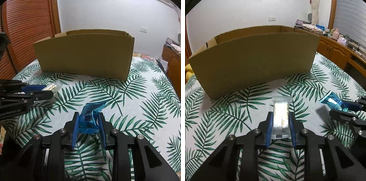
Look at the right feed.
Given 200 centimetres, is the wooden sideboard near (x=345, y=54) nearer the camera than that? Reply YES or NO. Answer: YES.
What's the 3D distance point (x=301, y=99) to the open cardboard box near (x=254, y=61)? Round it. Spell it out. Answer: Thirteen centimetres.
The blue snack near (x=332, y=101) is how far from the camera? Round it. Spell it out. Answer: Thirteen centimetres.
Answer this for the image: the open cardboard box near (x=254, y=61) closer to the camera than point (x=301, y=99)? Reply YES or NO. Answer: YES.
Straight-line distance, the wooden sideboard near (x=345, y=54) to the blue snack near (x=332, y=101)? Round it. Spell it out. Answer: One hundred thirty-one centimetres.
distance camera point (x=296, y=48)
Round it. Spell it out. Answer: Seventeen centimetres.
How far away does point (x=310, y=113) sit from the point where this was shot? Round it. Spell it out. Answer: Sixteen centimetres.
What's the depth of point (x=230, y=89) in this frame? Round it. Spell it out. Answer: Nineteen centimetres.
